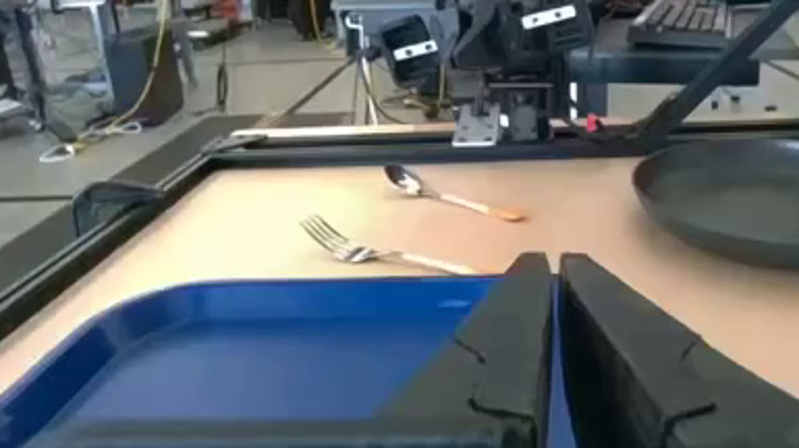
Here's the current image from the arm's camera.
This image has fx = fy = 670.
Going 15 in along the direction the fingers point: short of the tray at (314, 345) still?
No
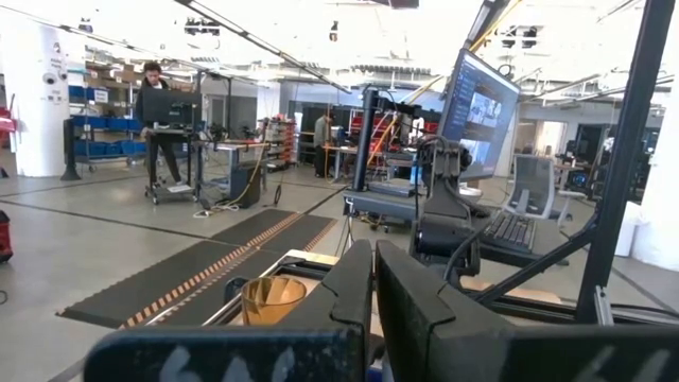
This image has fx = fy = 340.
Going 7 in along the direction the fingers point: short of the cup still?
Yes
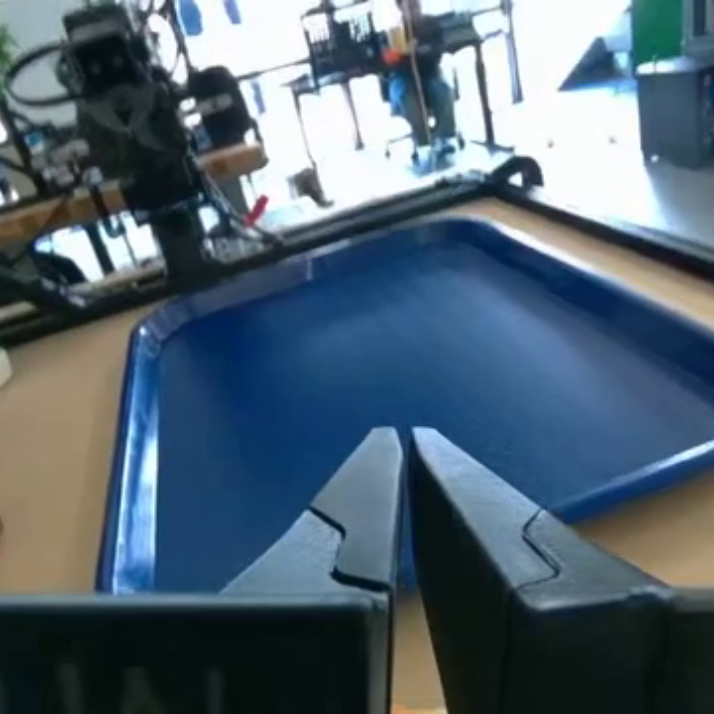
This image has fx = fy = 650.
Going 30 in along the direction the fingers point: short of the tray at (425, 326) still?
No
